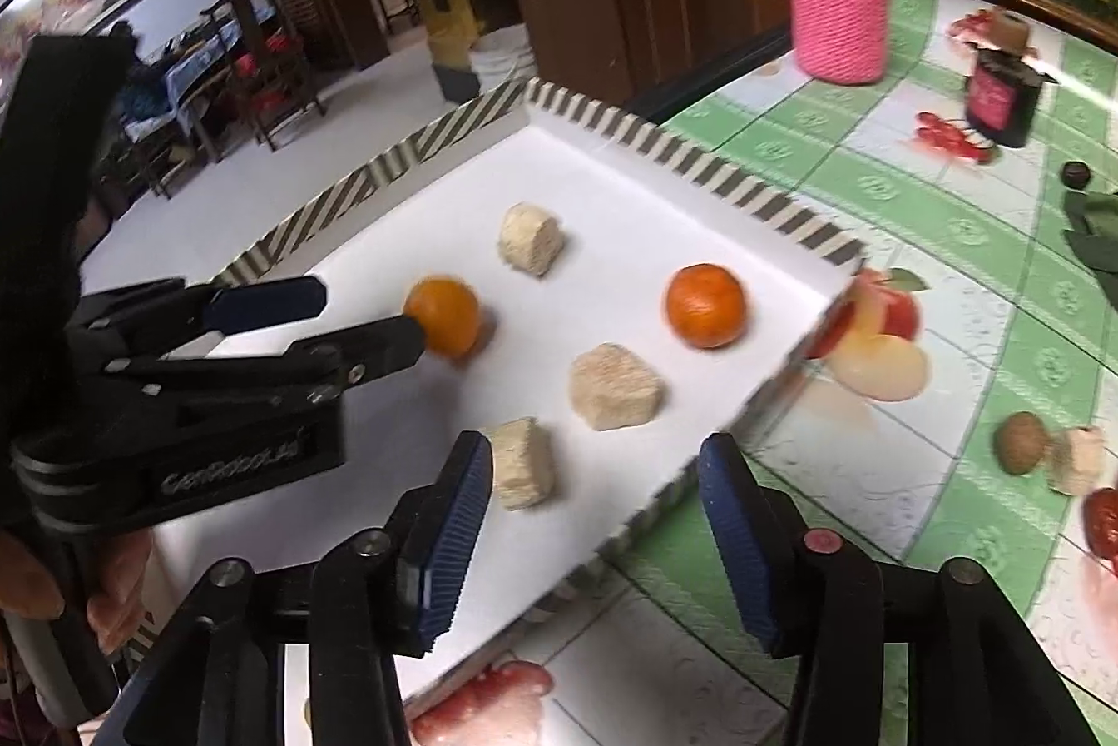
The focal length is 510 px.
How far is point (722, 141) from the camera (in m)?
0.30
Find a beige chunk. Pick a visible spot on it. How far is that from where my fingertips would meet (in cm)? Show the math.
Where the fingertips would meet: pixel (597, 452), depth ~ 12.9 cm
Beige chunk: pixel (613, 386), depth ~ 17.4 cm
Ahead = object depth - fingertip depth = 17.4 - 12.9 = 4.5 cm
Right of the fingertips ~ 0.6 cm
Down from the fingertips ~ -1.1 cm
Distance = sqrt(ahead**2 + right**2 + down**2) = sqrt(4.5**2 + 0.6**2 + (-1.1)**2) = 4.7 cm
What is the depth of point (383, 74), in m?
2.85
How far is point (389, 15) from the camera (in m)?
3.63
